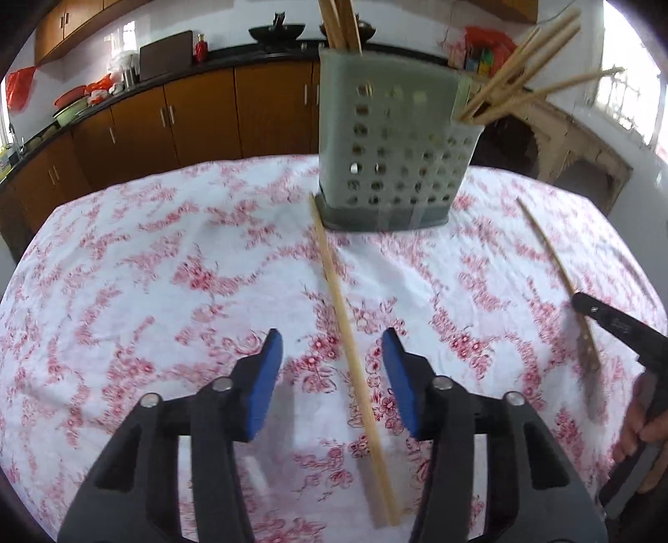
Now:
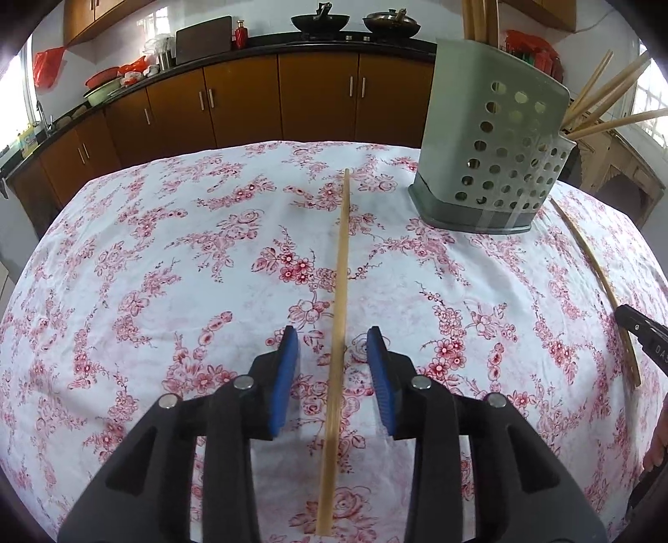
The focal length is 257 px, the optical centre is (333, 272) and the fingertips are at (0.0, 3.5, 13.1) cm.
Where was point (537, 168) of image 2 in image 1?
[434, 160]
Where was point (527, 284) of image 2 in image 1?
[428, 278]
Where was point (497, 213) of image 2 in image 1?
[395, 211]
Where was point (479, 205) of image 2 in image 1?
[373, 206]
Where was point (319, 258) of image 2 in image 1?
[221, 268]
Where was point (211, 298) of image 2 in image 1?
[141, 307]
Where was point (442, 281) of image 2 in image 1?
[326, 281]
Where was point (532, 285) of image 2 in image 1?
[436, 278]
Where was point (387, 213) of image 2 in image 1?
[288, 222]
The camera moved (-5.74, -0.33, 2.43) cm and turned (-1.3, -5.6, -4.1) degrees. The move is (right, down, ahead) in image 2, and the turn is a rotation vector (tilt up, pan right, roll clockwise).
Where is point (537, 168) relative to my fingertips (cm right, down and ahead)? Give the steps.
In image 1: (434, 160)
Lens distortion: too large to triangulate
Depth ~ 13.8 cm
Right of the camera ~ 15.8 cm
Down from the camera ~ -8.0 cm
From the fingertips = (right, down, depth) - fingertips = (15.8, -8.0, 13.8) - (0.0, 3.5, 13.1) = (15.8, -11.5, 0.7) cm
Between the fingers? no
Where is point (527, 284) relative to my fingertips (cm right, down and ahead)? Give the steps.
In image 1: (428, 278)
Lens distortion: too large to triangulate
Depth ~ 15.5 cm
Right of the camera ~ 14.8 cm
Down from the camera ~ 0.9 cm
From the fingertips = (right, down, depth) - fingertips = (14.8, 0.9, 15.5) - (0.0, 3.5, 13.1) = (14.8, -2.6, 2.4) cm
Between the fingers? no
